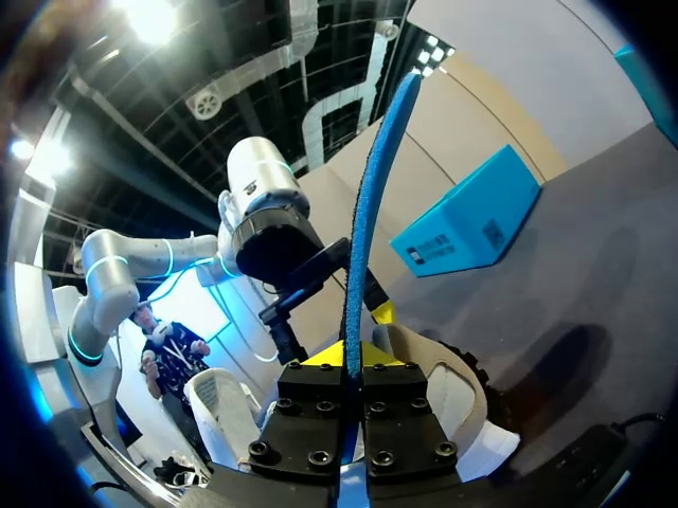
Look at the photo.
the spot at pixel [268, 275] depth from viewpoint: 20.5 centimetres
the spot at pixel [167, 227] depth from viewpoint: 393.4 centimetres
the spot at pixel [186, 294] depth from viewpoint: 148.2 centimetres
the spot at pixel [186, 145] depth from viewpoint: 312.4 centimetres
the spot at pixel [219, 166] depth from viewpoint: 428.0 centimetres
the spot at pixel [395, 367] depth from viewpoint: 8.5 centimetres
